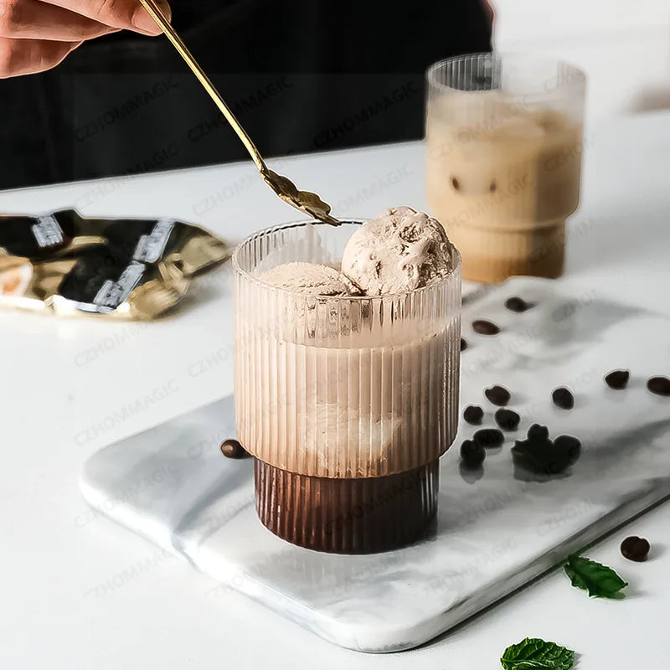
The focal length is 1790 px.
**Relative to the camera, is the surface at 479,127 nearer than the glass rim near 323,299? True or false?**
False.

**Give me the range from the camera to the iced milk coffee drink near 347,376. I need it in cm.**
61.1 centimeters.

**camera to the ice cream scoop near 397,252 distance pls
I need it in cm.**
62.1 centimeters.

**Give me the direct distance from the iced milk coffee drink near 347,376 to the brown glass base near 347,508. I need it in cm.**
5.8 centimeters.

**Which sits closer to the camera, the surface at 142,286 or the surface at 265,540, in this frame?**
The surface at 265,540.

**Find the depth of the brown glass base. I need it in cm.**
64.3 centimeters.

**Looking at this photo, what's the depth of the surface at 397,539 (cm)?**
64.9 centimeters.

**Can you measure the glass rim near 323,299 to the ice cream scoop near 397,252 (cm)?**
3.6 centimeters.

